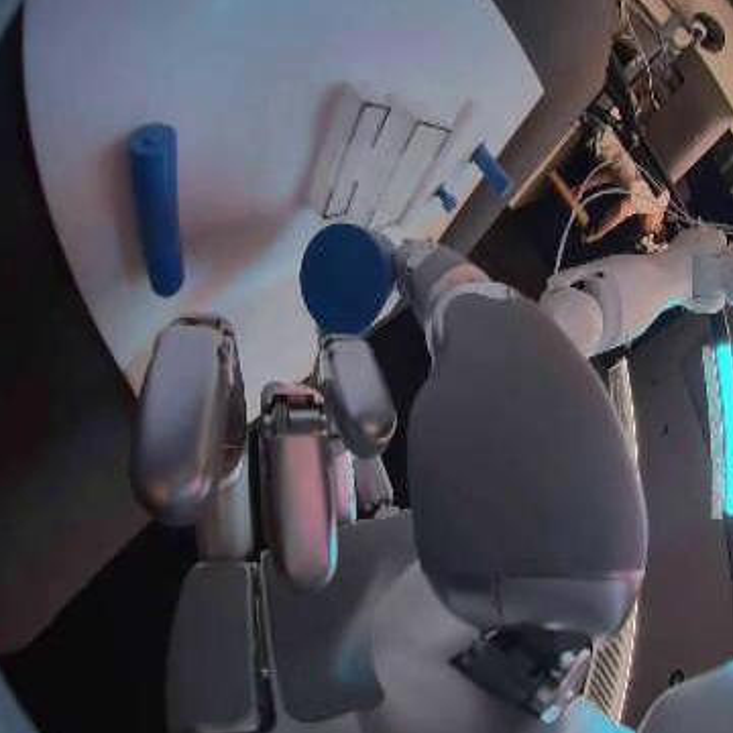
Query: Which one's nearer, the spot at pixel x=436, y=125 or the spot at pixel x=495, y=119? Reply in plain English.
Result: Pretty sure it's the spot at pixel x=436, y=125.
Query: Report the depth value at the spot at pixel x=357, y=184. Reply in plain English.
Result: I'd estimate 13 cm.
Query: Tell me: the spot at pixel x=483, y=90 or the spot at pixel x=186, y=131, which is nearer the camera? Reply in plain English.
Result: the spot at pixel x=186, y=131
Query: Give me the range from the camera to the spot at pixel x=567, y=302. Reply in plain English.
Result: Roughly 29 cm.
